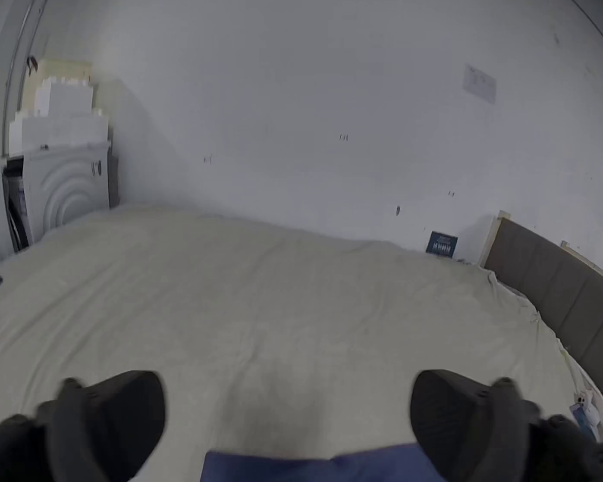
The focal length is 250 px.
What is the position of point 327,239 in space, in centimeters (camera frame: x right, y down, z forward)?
(11.6, -0.5, 108.0)

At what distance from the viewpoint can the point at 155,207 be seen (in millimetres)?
1080

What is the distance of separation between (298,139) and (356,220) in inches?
19.01

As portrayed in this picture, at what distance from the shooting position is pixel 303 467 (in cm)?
23.5

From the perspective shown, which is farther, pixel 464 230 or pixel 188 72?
pixel 464 230

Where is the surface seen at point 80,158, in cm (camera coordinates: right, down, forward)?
(-106.3, -42.6, 82.2)

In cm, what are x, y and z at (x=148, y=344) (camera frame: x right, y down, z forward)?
(-28.5, 19.2, 36.9)

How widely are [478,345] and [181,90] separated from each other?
1.611 m

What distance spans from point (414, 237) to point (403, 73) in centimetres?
83.3

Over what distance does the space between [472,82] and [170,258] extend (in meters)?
1.577

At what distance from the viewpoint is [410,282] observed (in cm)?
81.0

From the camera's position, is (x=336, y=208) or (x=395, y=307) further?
(x=336, y=208)

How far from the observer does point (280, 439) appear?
270mm

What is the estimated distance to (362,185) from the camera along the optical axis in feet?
3.743

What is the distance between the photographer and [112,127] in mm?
1080

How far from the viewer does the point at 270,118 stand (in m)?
1.058

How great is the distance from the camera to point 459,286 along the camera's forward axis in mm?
828

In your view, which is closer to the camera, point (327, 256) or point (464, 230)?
point (327, 256)

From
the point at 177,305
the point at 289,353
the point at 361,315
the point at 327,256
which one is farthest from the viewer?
the point at 327,256

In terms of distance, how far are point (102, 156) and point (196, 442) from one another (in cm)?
140.0

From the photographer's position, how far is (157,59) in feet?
3.093

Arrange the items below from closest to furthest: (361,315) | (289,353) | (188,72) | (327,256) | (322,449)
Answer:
1. (322,449)
2. (289,353)
3. (361,315)
4. (327,256)
5. (188,72)

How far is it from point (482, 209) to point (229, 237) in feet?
4.295
